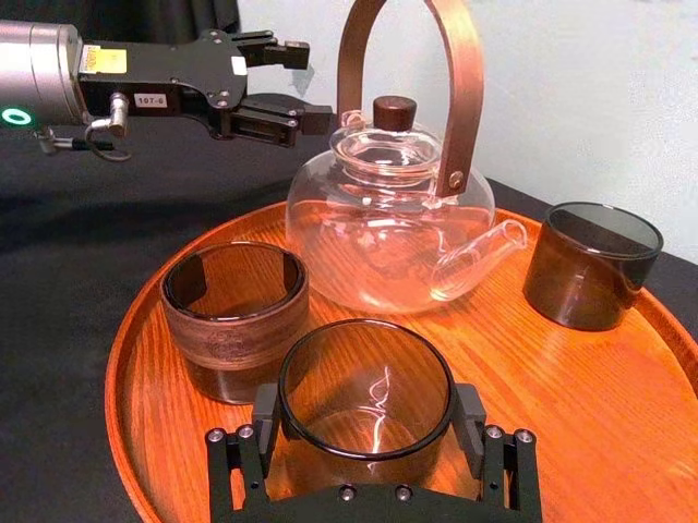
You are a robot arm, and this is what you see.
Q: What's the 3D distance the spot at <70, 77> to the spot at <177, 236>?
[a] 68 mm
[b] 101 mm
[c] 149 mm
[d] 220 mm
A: [c]
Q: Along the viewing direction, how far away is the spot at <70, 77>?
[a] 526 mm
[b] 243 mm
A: [b]
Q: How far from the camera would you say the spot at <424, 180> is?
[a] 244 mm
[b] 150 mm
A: [a]
